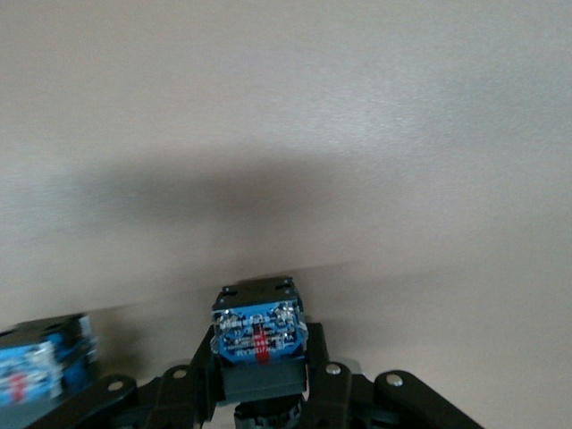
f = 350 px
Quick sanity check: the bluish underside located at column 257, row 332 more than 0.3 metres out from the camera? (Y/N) N.
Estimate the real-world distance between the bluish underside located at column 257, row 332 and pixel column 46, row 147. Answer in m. 0.122 metres.
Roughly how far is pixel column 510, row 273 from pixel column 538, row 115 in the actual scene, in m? 0.072 metres.
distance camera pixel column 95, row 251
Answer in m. 0.159 metres.
